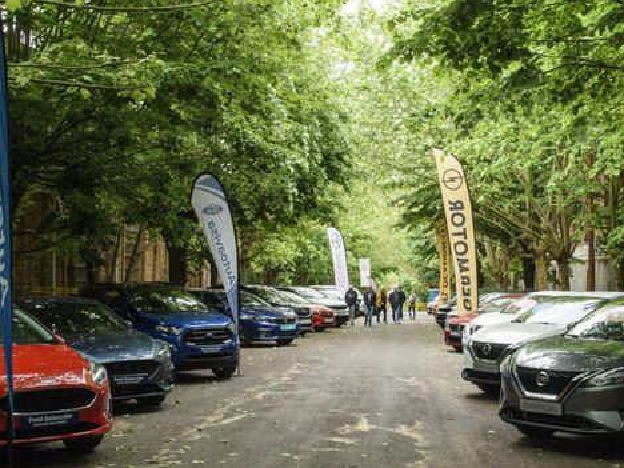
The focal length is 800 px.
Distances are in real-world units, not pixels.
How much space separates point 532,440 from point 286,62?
11320 millimetres

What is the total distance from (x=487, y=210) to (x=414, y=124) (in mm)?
11610

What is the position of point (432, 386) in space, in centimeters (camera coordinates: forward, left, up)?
(1392, -212, -266)

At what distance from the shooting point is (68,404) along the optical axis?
7.77 m

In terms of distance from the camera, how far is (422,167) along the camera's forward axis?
92.8 feet

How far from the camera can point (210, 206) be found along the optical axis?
15.5 m

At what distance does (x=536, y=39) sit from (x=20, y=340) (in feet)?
24.3

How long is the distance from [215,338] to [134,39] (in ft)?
17.7

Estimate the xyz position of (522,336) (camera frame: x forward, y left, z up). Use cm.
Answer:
(1152, -307, -150)

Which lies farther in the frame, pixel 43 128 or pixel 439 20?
pixel 43 128

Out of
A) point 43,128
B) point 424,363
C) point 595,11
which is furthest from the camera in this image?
point 424,363

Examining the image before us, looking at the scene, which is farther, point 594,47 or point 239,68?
point 239,68

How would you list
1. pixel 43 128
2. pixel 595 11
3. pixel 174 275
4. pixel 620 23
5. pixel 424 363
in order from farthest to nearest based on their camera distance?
pixel 174 275 > pixel 424 363 > pixel 43 128 > pixel 595 11 > pixel 620 23

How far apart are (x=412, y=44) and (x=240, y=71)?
3994 mm

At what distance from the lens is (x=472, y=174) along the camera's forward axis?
27284 mm

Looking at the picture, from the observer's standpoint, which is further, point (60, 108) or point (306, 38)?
point (306, 38)

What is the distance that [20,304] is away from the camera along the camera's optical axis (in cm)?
1132

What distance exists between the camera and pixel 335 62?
95.1 feet

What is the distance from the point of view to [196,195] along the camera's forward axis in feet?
50.7

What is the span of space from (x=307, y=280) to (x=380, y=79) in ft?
145

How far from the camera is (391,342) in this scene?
84.0ft

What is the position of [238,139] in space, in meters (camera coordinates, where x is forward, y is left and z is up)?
(18.62, 1.67, 2.17)

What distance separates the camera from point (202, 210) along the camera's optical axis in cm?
1547
